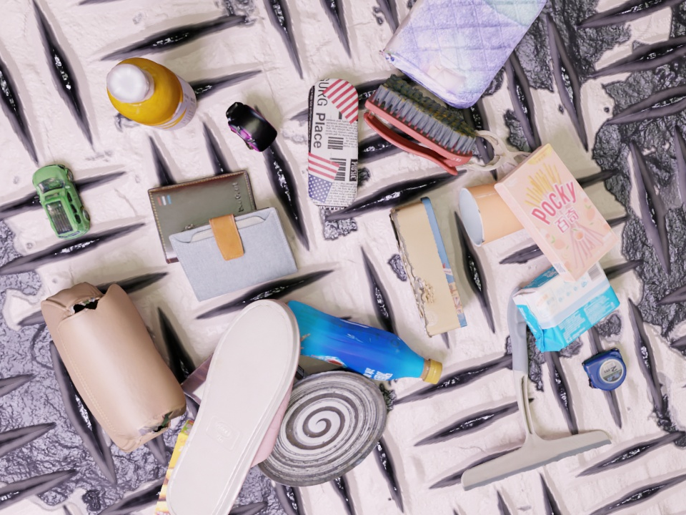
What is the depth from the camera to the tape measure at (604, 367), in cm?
92.3
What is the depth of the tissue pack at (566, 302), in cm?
87.2
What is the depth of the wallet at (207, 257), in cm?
80.3
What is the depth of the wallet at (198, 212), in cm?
81.9
